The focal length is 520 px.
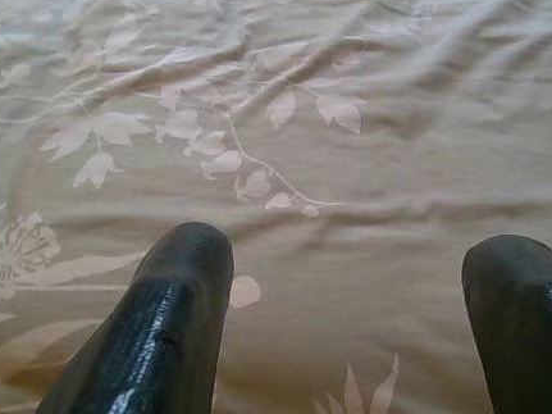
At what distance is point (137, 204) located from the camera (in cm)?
33.7

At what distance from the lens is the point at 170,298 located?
70mm

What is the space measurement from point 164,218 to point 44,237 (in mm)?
76

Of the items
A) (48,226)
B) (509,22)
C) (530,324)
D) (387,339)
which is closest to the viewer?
(530,324)

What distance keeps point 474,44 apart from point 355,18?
9.6 centimetres

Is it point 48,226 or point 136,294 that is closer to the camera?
point 136,294

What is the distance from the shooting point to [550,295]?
0.069 metres

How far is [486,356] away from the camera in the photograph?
9.2 centimetres

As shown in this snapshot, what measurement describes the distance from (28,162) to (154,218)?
105 mm

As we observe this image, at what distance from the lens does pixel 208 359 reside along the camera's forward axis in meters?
0.081

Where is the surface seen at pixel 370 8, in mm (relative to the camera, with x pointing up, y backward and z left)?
(161, -420, -77)

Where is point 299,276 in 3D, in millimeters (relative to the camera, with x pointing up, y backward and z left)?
(-41, -301, -13)

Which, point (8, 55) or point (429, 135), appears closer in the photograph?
point (429, 135)

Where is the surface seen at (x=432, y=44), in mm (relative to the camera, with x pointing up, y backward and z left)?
(124, -391, -119)

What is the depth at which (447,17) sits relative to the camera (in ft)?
1.335

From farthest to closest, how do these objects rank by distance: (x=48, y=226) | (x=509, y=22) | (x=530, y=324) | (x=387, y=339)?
(x=509, y=22), (x=48, y=226), (x=387, y=339), (x=530, y=324)

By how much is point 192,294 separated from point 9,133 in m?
0.358

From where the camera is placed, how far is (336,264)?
303mm

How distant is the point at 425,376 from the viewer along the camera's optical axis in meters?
0.272

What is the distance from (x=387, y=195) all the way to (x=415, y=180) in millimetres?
23

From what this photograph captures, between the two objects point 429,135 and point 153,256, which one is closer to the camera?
point 153,256

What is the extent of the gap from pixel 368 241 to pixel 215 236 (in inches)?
8.70

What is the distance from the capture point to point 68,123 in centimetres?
37.8
